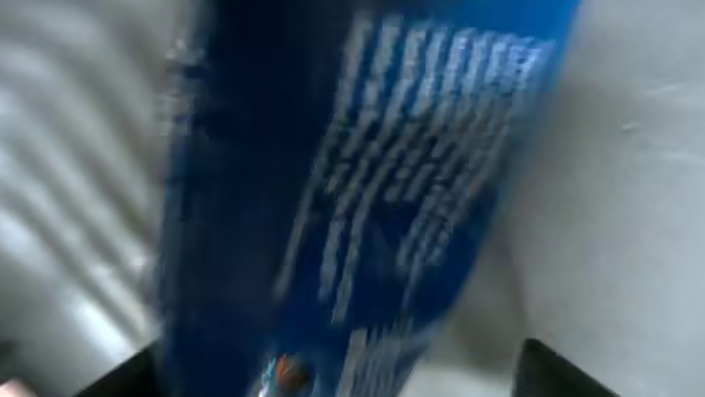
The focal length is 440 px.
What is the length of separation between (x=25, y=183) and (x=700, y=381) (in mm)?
236

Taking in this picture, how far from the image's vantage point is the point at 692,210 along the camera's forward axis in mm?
117

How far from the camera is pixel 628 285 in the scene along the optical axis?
0.130m

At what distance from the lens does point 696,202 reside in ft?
0.379

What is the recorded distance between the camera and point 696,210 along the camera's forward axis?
11.6 centimetres

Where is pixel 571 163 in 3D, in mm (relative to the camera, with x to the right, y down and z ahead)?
(57, -9, 116)

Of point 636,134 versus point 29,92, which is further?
point 29,92

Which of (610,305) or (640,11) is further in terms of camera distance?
(610,305)

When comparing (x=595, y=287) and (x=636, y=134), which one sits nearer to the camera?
(x=636, y=134)

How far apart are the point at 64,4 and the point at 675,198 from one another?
174mm

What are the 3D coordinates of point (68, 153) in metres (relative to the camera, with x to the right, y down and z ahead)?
(-0.094, -0.015, 0.143)

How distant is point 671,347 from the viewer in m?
0.138

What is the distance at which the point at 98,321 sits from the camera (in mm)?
174

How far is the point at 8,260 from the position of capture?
0.168m

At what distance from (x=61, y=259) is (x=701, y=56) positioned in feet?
0.681

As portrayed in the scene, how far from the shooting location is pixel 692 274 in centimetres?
12.6

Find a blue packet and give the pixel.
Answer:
[366, 165]

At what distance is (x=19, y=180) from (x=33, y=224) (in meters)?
0.017
